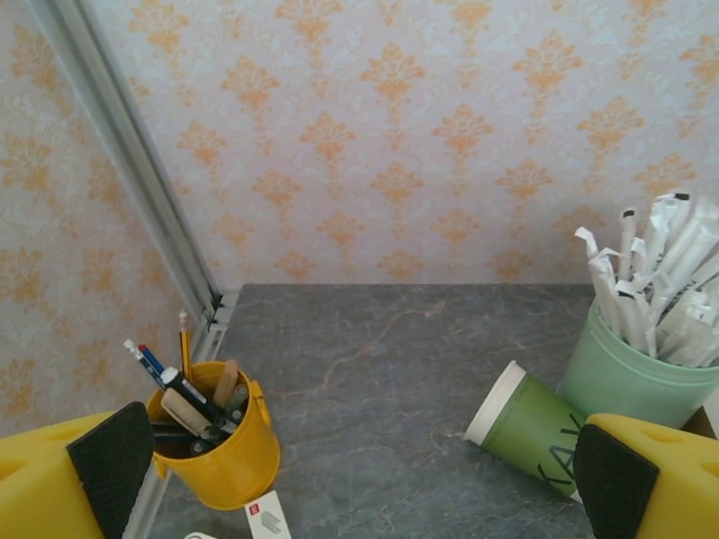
Operator: I need to know: is the yellow pen pot seen at (217, 453) over 100mm from the camera? True or false?
Robot: true
Operator: Distance of the surface at (716, 189) from camera < 200mm? True or false?
Robot: false
Operator: In terms of distance from the camera, by what margin does the surface at (280, 362) exceed the surface at (699, 501)? Report lengths in mm.
Robot: 478
Operator: Out of the surface at (126, 176) and the surface at (239, 480), which one is the farther away?
Robot: surface at (126, 176)
Operator: Estimate the camera's range to the surface at (493, 257). Report lengths in mm.
Robot: 568
